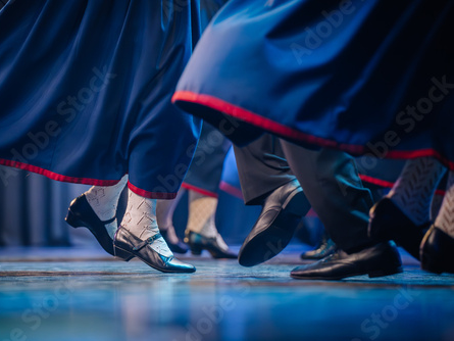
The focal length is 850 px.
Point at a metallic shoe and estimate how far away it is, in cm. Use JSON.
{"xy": [274, 225], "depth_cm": 236.9}
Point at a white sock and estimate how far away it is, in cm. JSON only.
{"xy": [144, 222], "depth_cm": 262.1}
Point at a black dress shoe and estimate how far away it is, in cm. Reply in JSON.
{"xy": [353, 263], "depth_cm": 212.9}
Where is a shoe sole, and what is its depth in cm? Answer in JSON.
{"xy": [352, 275], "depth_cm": 216.5}
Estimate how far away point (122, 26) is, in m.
2.762
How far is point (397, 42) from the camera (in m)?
1.996
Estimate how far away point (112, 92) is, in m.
2.753
